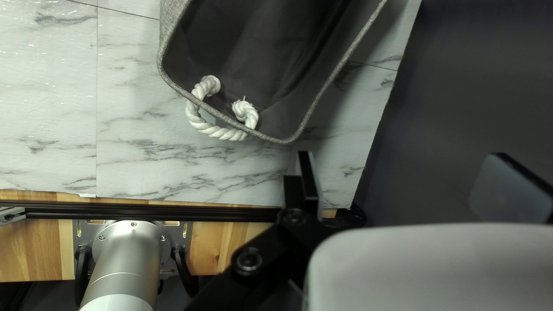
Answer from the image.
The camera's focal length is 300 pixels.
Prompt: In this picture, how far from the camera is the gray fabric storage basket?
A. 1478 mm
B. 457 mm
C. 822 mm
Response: B.

